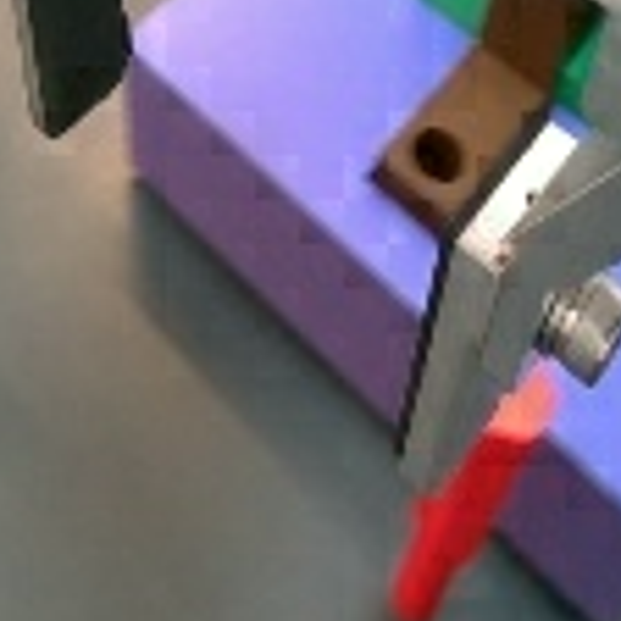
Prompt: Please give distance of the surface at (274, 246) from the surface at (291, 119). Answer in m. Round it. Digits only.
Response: 0.03

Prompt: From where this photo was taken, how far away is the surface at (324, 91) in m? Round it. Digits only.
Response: 0.33

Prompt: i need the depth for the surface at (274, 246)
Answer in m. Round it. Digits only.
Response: 0.33

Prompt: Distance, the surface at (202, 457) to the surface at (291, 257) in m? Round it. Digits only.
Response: 0.06

